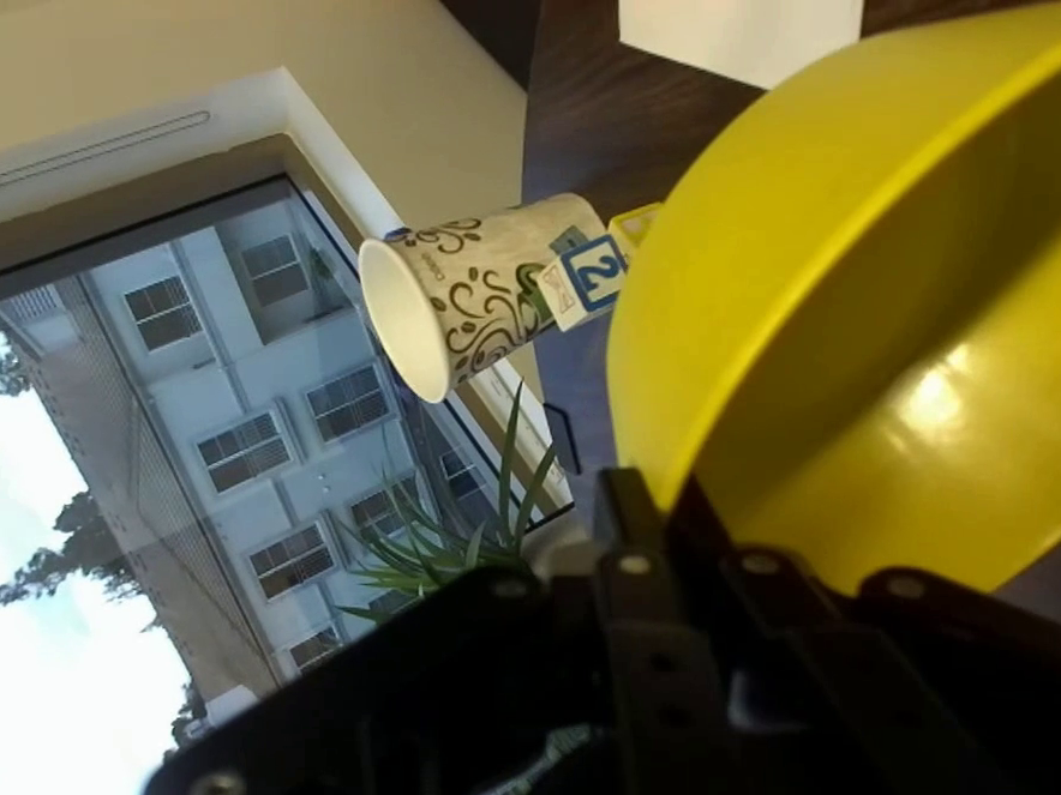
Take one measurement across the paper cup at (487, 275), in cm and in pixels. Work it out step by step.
Real span ≈ 7.0 cm
Edge pixels: (474, 219), (505, 354)
Span in pixels = √((505 − 474)² + (354 − 219)²) = 139 px
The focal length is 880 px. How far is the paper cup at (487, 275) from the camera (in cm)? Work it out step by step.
Depth = focal length × real span / span in pixels = 880 × 7.0 / 139 = 44.3 cm
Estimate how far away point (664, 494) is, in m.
0.14
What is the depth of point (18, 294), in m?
1.38
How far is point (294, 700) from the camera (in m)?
0.10
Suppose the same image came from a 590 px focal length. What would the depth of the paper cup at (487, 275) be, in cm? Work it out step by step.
Depth = focal length × real span / span in pixels = 590 × 7.0 / 139 = 29.7 cm
